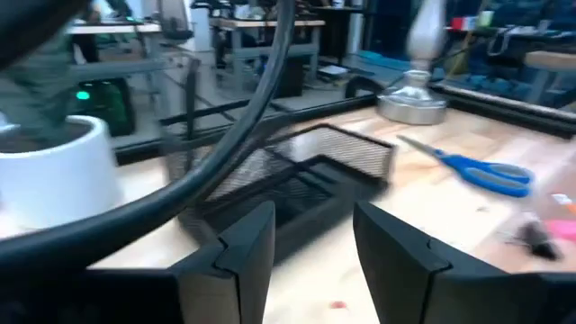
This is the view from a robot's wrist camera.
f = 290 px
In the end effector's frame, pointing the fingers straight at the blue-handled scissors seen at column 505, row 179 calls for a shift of 26.3cm to the right and 8.7cm down.
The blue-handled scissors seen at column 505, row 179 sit 36.8cm from the gripper's fingertips.
